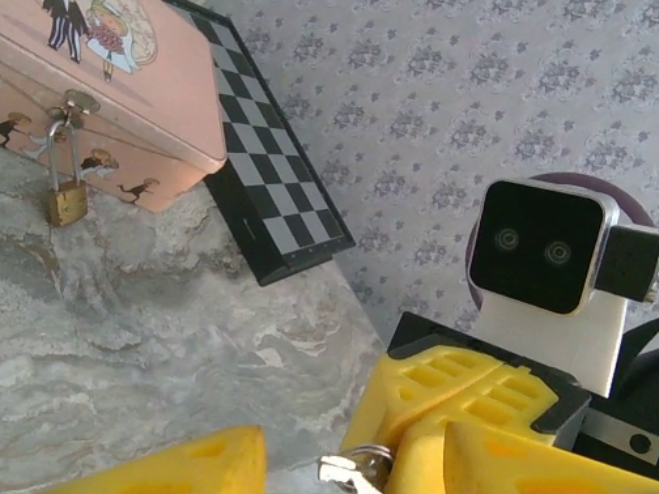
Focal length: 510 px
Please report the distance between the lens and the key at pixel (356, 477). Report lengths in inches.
It's about 4.3 inches away.
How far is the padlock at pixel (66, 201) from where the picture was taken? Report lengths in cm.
Close to 36.6 centimetres.
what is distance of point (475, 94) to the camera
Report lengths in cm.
Its depth is about 67.7 centimetres.
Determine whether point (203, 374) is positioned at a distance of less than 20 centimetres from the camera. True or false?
False
